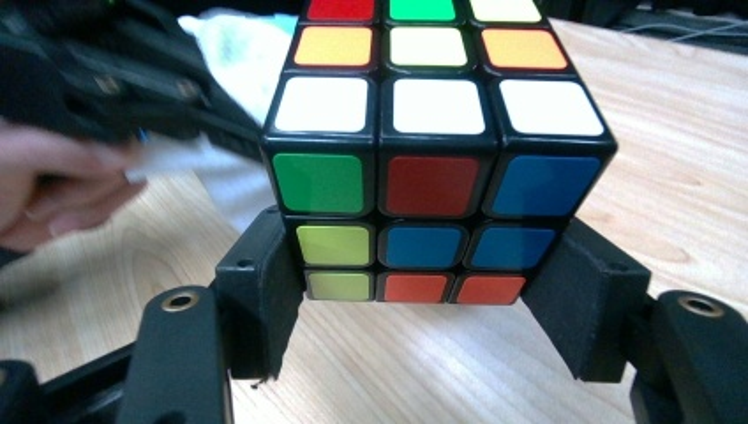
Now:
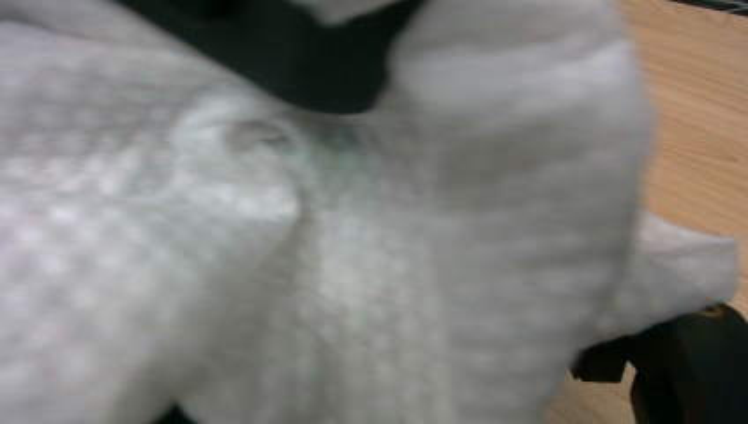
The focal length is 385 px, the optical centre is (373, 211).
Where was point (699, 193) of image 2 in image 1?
[666, 214]
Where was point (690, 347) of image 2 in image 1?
on the gripper
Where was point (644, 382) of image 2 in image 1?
on the gripper
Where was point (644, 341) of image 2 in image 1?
on the gripper
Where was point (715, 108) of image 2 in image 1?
[681, 136]
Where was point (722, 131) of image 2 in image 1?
[687, 157]
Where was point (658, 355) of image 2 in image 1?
on the gripper
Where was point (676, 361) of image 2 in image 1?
on the gripper
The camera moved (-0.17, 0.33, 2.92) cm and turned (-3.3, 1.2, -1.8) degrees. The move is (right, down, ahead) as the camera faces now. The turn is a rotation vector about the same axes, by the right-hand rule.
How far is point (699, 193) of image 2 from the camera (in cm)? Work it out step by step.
Match in image 1: (666, 214)
Lens distortion: small
With the camera's turn undone = (666, 214) rotated by (3.3, -1.2, 1.8) degrees = (654, 201)
Parallax in x = 654 - 699 = -45 px
Pixels from centre = 654 - 373 = 281 px
Depth = (focal length × move right - pixels from centre × move ahead) / parallax = (385 × (-0.17) - 281 × 2.92) / (-45) = (-65.45 - 820.52) / (-45) = -885.97 / (-45) = 19.7 cm
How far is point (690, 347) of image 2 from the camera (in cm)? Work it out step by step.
Match in image 1: it moves with the camera, so can't triangulate
Depth by eye ≈ 5.7 cm
